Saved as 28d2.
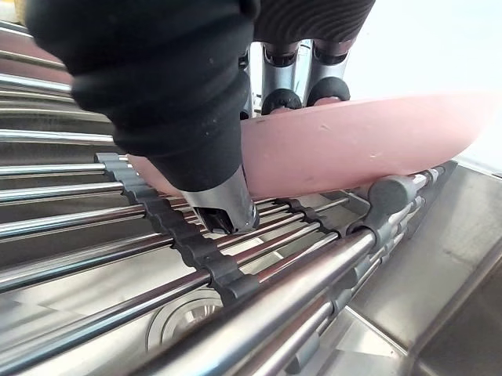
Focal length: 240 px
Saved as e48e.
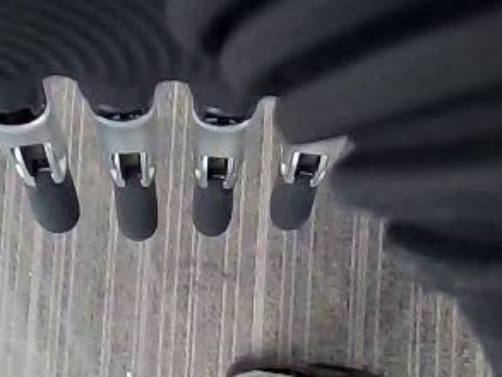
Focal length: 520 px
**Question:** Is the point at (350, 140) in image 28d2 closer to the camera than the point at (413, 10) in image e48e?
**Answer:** No.

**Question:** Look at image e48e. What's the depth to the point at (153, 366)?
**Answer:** 61.7 cm.

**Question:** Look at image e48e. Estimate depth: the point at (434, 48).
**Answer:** 5.7 cm.

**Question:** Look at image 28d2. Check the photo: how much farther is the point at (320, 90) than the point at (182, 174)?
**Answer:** 6.0 cm.

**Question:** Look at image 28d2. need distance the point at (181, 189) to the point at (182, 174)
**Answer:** 0.9 cm.

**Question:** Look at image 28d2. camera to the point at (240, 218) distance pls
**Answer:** 8.9 cm.

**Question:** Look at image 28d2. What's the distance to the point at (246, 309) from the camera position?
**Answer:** 6.1 cm.

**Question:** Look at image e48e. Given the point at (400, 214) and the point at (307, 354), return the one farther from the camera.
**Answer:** The point at (307, 354).

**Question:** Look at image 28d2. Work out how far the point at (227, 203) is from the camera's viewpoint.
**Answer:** 7.9 cm.

